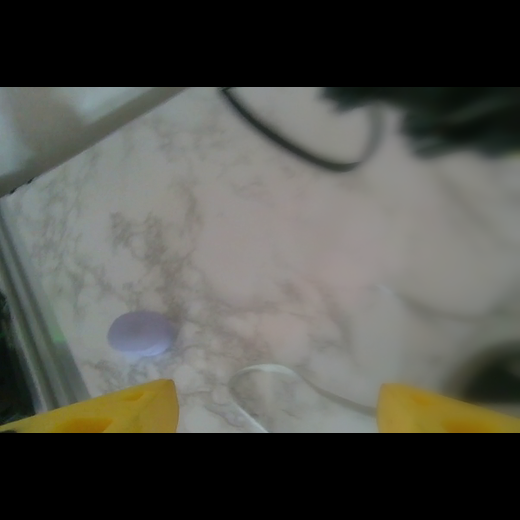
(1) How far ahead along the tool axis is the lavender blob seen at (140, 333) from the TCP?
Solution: Around 0.192 metres
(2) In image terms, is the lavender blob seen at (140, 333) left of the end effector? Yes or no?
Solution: Yes
